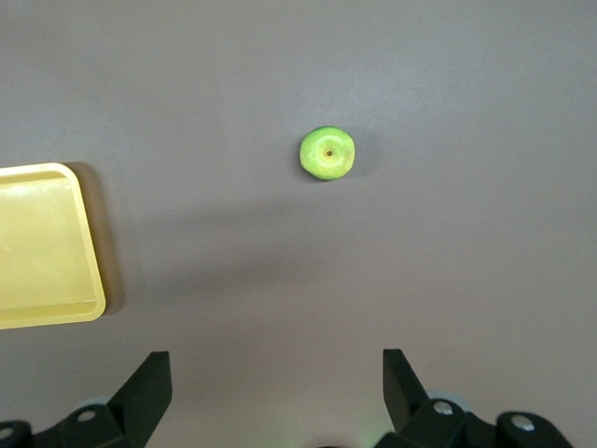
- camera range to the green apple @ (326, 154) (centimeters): 50.5
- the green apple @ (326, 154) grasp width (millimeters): 77
